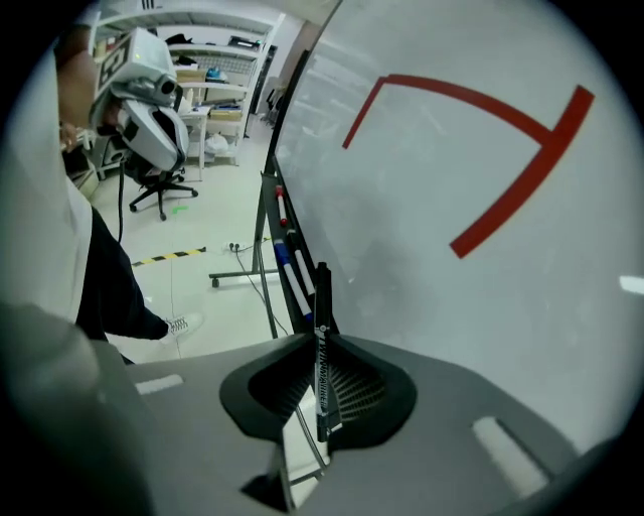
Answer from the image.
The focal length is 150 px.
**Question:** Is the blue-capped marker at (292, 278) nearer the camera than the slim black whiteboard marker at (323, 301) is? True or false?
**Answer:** false

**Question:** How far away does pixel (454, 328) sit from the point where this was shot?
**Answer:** I'd estimate 6.5 centimeters.

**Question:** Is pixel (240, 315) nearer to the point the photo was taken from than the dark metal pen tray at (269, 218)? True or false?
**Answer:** false

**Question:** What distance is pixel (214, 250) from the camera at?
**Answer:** Somewhere near 97.1 centimeters.

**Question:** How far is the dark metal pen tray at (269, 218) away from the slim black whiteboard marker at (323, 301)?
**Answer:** That's roughly 19.2 centimeters.

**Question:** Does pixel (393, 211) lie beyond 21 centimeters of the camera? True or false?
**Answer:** false

